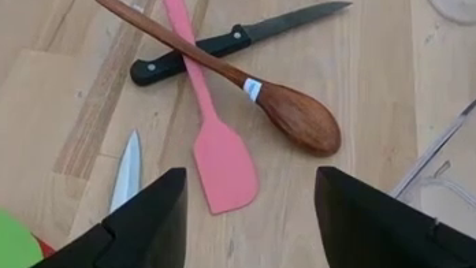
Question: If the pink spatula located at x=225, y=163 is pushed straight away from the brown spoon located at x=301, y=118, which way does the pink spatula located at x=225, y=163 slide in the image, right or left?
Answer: left

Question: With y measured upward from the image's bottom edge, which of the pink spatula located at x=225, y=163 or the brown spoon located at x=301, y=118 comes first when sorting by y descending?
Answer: the brown spoon

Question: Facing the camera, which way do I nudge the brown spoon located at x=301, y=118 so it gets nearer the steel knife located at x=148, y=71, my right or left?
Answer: right

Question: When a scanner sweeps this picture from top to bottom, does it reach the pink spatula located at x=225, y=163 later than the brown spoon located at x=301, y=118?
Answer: yes

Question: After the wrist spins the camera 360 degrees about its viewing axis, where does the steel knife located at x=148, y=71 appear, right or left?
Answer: left

